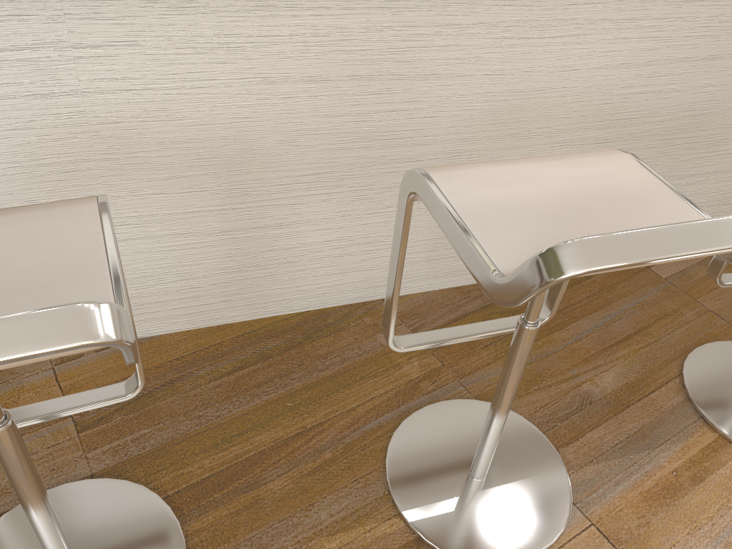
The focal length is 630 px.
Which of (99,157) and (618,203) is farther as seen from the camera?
(99,157)

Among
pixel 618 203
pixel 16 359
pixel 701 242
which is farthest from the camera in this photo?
pixel 618 203

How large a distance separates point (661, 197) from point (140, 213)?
107 centimetres

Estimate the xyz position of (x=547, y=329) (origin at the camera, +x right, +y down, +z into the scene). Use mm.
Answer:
(524, 157, 1826)

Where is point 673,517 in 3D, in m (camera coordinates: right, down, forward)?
(0.68, 0.53, 1.39)

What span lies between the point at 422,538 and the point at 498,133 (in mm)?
981

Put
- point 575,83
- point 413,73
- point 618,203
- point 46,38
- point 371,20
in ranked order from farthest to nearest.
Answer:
point 575,83
point 413,73
point 371,20
point 46,38
point 618,203

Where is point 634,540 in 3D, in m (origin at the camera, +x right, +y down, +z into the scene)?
(0.57, 0.56, 1.34)

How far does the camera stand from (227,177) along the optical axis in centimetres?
145

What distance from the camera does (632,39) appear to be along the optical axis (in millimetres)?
1562

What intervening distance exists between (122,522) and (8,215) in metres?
0.73

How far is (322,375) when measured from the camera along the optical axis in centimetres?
162

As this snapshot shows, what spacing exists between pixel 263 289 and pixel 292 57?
0.64 metres

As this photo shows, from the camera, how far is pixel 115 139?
131 cm

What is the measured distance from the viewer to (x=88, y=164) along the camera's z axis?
133 centimetres

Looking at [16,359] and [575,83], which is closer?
[16,359]

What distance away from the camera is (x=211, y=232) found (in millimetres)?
1535

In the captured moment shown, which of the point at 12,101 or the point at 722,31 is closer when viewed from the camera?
the point at 12,101

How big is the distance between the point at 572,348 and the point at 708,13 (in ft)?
3.03

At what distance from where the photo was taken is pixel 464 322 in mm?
1821

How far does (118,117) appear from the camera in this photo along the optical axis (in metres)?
1.29

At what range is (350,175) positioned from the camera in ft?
5.10

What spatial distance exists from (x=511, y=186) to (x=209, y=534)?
91 centimetres
